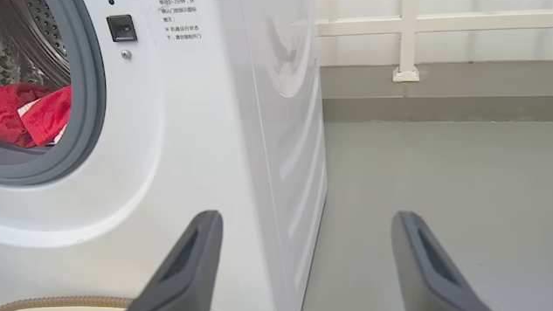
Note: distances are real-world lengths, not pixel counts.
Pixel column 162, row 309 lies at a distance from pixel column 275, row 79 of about 39.9 centimeters.
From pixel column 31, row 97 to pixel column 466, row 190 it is 75.9 centimeters.
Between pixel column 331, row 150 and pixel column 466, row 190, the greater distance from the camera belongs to pixel column 331, row 150.
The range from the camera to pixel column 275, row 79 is 45.6 centimeters.
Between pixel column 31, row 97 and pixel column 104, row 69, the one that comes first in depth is pixel column 104, row 69.
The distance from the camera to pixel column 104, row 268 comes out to 50.0 centimeters.
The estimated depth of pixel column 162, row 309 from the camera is 7.2 centimeters.
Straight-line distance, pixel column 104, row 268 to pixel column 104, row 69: 24.4 centimeters.
